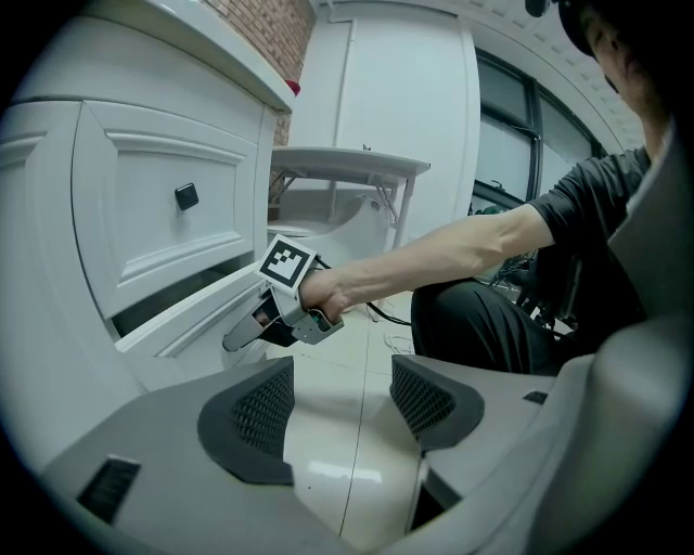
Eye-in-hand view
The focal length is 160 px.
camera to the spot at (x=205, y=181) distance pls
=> around 6.5 inches
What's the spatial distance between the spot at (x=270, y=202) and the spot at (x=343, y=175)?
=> around 17.6 inches
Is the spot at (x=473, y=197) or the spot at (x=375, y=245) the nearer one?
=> the spot at (x=375, y=245)
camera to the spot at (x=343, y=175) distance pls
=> around 29.9 inches
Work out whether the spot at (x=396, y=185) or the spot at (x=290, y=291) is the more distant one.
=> the spot at (x=396, y=185)
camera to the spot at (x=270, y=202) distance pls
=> around 34.0 inches
